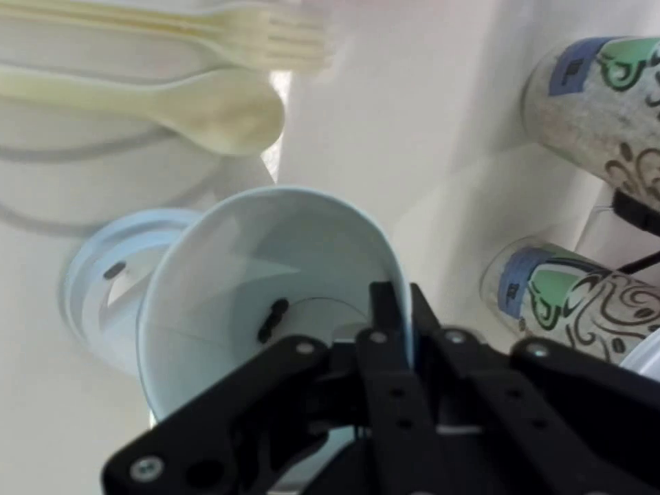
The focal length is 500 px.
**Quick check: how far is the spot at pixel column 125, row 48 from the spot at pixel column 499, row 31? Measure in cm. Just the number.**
18.0

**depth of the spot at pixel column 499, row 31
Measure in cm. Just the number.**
26.0

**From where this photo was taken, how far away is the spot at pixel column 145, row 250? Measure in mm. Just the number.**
215

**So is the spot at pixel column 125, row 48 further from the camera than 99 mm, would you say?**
Yes.

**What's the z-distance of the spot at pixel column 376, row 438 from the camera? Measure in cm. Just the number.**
8.5

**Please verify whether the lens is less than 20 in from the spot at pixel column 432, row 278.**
Yes.

